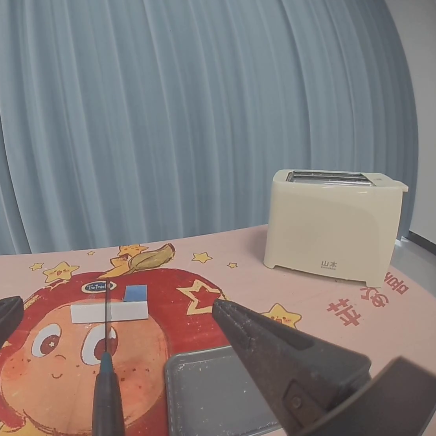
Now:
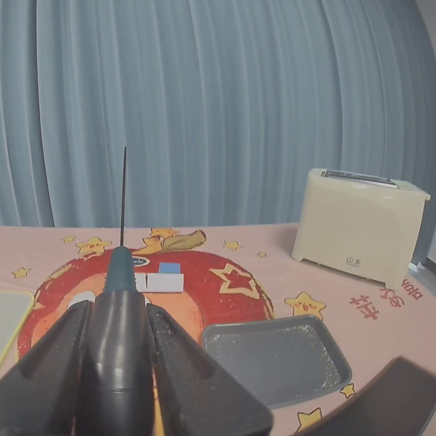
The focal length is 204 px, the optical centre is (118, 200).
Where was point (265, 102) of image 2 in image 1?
[229, 102]
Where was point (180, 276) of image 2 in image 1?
[145, 300]
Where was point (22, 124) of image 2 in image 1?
out of view
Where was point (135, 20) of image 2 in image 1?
[92, 32]
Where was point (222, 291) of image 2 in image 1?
[190, 312]
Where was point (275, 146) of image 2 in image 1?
[242, 145]
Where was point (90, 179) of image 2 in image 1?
[60, 196]
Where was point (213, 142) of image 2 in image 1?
[179, 148]
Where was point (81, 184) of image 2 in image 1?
[52, 203]
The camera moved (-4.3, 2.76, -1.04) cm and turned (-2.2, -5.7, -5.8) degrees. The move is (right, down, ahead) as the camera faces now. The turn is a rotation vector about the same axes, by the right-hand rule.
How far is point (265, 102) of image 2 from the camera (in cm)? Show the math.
Match in image 1: (229, 102)
Lens distortion: too large to triangulate
Depth ≈ 77.6 cm
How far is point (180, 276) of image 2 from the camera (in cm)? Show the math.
Match in image 1: (145, 300)
Lens distortion: too large to triangulate
Depth ≈ 28.6 cm
